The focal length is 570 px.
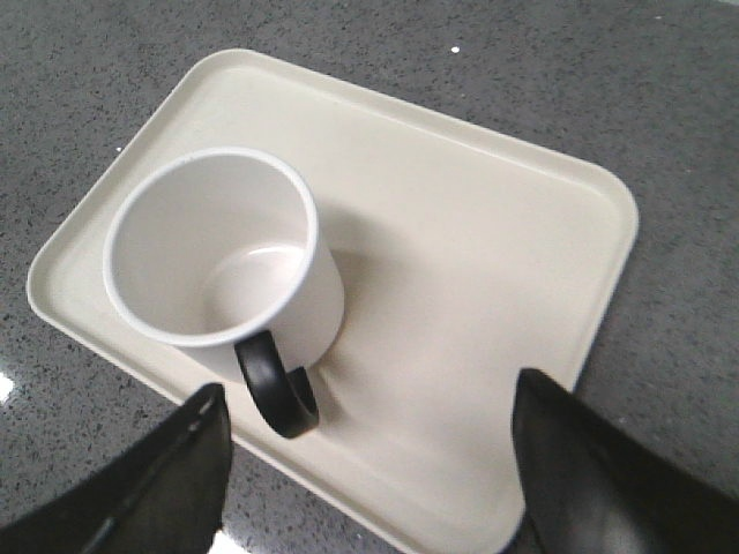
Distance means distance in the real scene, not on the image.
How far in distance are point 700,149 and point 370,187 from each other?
0.192 meters

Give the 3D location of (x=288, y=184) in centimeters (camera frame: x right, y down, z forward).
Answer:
(-3.6, -3.7, 26.4)

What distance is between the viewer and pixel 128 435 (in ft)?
0.997

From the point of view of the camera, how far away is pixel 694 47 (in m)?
0.366

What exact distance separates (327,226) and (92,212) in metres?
0.153

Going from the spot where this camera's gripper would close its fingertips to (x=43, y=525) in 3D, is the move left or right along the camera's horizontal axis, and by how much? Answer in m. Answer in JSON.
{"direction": "left", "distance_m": 0.041}

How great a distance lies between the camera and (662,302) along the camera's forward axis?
0.294 meters

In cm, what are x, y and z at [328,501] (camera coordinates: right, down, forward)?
(-1.8, 11.4, 27.4)

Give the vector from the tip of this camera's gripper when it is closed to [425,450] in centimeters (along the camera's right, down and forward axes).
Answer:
(2.6, 5.9, 16.0)

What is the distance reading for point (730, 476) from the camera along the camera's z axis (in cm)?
25.5

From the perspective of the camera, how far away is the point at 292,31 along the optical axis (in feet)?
1.399

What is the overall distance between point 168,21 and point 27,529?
46.0 cm

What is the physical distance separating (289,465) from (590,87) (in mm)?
289

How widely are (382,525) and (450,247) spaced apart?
0.149m

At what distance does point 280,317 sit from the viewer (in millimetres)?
232

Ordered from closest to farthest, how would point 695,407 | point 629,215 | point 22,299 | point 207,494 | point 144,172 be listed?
point 207,494 < point 695,407 < point 629,215 < point 22,299 < point 144,172

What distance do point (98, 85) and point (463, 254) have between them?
305 millimetres

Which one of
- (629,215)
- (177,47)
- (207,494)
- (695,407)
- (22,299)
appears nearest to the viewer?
(207,494)

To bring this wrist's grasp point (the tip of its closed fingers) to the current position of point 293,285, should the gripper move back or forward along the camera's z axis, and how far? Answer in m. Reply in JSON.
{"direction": "forward", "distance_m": 0.116}

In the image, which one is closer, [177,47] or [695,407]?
[695,407]

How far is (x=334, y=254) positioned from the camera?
33.4 cm

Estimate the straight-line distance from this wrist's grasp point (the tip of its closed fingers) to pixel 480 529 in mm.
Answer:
171

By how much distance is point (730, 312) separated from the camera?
28.7 cm

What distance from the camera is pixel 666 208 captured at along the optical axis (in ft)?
1.042

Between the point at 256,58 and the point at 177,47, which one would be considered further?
the point at 177,47

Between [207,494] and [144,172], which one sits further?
[144,172]

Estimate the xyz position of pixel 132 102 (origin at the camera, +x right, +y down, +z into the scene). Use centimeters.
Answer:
(-17.0, -11.7, 41.6)
